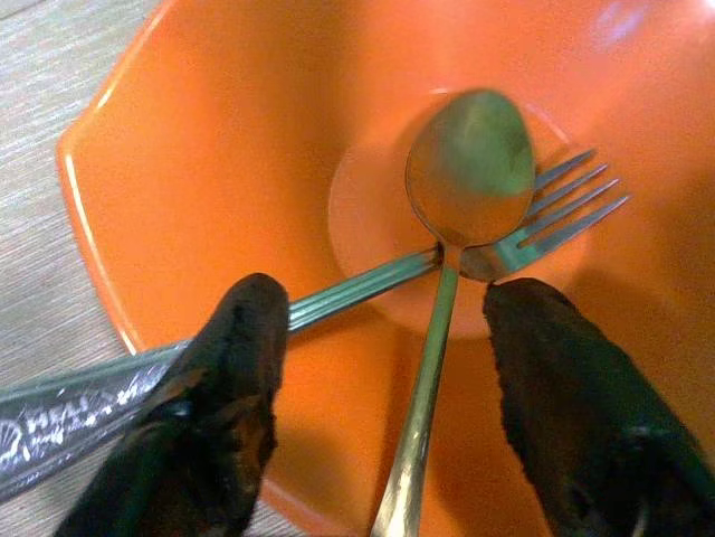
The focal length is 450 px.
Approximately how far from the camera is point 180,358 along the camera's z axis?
7.3cm

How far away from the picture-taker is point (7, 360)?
160 mm

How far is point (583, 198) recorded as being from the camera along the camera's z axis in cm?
14.2

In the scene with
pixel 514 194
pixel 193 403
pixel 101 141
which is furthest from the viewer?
pixel 514 194

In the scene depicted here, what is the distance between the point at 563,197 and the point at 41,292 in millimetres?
185

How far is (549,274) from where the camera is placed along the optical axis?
0.464 ft

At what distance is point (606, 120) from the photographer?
0.455 ft

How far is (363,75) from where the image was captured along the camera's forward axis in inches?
5.96

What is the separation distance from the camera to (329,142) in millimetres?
156

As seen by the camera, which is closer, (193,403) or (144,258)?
(193,403)

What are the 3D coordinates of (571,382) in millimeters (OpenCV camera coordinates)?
(32, 18, 67)

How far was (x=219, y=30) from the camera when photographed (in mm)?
125

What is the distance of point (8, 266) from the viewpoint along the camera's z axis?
170 mm

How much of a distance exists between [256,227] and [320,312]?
3.7cm

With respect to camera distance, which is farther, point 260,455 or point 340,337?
point 340,337

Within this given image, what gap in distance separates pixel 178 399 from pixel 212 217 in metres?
0.078

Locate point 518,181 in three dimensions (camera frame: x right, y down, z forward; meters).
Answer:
(0.050, -0.025, 0.141)

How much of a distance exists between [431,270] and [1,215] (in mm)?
167

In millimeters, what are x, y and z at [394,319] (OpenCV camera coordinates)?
(11, 17, 140)

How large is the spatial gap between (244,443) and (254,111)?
10.3 centimetres

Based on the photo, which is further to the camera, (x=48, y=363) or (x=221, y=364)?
(x=48, y=363)

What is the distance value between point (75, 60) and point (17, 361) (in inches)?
4.96

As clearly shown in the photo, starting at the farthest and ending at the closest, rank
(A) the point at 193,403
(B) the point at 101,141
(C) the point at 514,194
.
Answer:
1. (C) the point at 514,194
2. (B) the point at 101,141
3. (A) the point at 193,403
